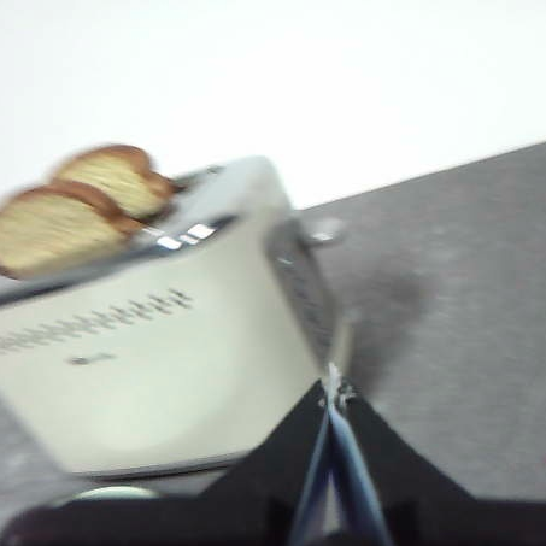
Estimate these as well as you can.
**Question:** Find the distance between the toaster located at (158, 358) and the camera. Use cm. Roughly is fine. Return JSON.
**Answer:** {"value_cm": 34}

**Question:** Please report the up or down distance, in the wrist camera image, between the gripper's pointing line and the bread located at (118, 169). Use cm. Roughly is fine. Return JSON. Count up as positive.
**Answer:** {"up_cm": 1}

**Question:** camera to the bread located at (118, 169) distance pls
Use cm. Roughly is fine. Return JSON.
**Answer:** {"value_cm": 39}

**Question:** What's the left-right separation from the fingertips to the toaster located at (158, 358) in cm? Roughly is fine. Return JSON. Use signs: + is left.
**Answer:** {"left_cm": 11}

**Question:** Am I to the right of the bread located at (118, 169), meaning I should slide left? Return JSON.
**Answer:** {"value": true}

